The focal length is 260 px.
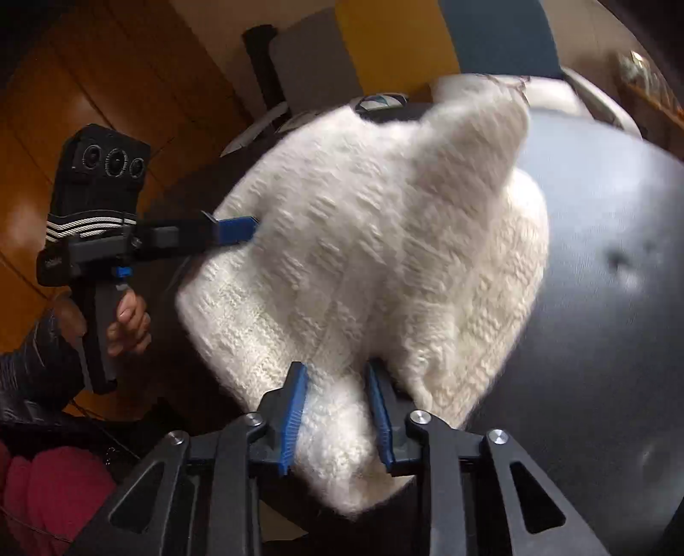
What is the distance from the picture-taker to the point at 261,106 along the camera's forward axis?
4.001 feet

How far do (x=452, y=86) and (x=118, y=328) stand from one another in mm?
918

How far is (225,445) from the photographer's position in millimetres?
62

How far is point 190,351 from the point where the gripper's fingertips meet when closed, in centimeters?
18.9

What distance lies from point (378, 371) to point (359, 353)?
0.59 inches

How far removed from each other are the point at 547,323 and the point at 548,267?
4.5cm

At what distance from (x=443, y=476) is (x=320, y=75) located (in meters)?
1.18

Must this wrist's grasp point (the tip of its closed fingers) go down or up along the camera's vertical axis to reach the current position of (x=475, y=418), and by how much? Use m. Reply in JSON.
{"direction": "down", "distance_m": 0.028}

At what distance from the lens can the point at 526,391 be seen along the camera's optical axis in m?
0.11

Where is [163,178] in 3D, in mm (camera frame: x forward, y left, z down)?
(998, 849, -590)

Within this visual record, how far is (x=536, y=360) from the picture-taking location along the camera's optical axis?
0.383 feet

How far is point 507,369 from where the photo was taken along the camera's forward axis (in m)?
0.12

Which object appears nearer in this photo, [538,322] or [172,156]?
[538,322]

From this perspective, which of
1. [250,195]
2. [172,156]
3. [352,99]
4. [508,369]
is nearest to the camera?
[508,369]

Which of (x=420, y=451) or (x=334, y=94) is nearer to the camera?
(x=420, y=451)

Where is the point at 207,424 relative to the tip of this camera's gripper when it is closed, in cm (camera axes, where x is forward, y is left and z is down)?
(5.4, 10.8, 6.8)

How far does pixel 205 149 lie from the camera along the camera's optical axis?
3.796 ft

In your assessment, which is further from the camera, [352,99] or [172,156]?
[172,156]

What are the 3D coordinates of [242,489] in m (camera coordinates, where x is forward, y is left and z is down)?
(0.048, 0.022, 0.046)

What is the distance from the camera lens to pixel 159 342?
279 mm

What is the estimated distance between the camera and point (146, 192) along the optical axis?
0.94 metres

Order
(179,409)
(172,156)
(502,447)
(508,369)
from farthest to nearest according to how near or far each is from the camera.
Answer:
(172,156) > (179,409) > (508,369) > (502,447)

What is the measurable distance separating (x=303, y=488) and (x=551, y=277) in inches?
8.40

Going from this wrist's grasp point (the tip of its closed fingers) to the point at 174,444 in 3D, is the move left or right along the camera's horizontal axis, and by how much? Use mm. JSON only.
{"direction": "left", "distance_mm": 49}

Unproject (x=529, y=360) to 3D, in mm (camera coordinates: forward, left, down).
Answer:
(119, -111, 36)

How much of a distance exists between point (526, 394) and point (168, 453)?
163 millimetres

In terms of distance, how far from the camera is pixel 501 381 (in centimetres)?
12.1
